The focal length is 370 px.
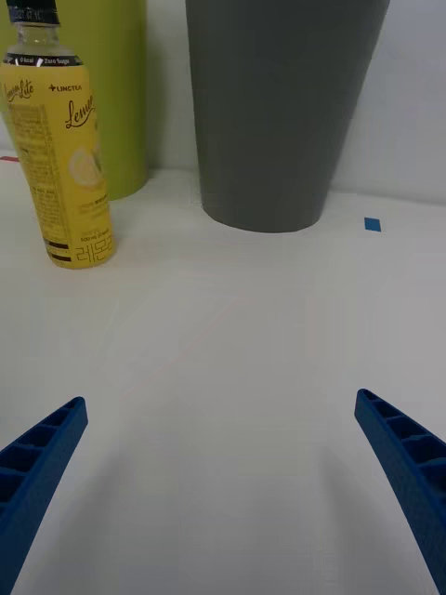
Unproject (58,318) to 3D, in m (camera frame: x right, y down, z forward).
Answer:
(-0.129, 0.016, 0.287)

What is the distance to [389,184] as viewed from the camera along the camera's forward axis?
0.53 m

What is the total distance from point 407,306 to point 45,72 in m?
0.34

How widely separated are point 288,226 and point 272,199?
0.04 meters

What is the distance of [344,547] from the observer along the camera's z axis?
17.0 cm

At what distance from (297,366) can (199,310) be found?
3.72 inches

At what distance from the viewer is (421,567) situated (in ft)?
0.54

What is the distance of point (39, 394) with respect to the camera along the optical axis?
229 mm

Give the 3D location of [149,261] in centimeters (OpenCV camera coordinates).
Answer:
(-7.2, -3.6, 36.2)

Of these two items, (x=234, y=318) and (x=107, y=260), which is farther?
(x=107, y=260)

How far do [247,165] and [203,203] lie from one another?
0.10 m

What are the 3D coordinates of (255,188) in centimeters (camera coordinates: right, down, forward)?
(3.7, -11.9, 39.3)

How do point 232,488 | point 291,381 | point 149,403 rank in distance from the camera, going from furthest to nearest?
point 291,381 → point 149,403 → point 232,488

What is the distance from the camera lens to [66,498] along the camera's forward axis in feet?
0.59

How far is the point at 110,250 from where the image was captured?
35.6cm

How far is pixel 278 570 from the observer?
16.1cm

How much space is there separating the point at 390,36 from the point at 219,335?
427mm

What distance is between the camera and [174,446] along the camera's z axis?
20.6 cm

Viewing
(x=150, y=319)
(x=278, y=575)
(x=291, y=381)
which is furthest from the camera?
(x=150, y=319)

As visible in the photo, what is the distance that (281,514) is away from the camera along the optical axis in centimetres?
18.0

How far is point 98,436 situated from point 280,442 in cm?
10.5

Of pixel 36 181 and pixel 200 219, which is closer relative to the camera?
pixel 36 181

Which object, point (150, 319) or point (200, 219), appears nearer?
point (150, 319)
